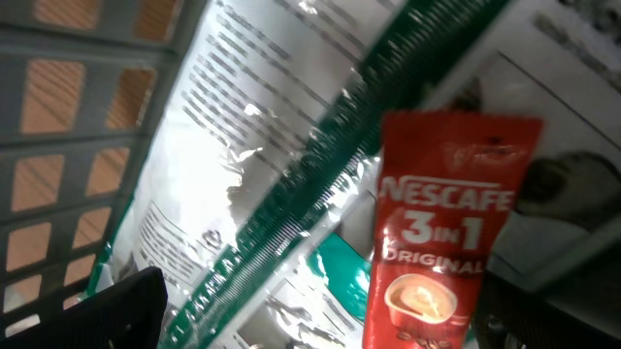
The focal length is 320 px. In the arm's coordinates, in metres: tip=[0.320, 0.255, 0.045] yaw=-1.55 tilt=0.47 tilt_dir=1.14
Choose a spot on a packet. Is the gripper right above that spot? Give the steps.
Packet: pixel (456, 153)
Going straight down, the gripper lands at: (326, 264)
Error right in the picture ≈ 0.036 m
Error up in the picture ≈ 0.042 m
Picture right, in the arm's axes = (cos(yaw), sin(yaw)) = (cos(-1.55), sin(-1.55)) = (0.021, -1.000)
Picture up, in the arm's axes = (-sin(yaw), cos(yaw)) = (1.000, 0.021)
Move = error right × picture right + error up × picture up = 0.036 × (0.021, -1.000) + 0.042 × (1.000, 0.021) = (0.043, -0.035) m
Goal = tip + move = (0.320, 0.255) + (0.043, -0.035) = (0.363, 0.220) m
Length of the move = √(0.043² + (-0.035)²) = 0.055 m
Lined up (within 0.02 m)? 0.055 ≥ 0.02, so no
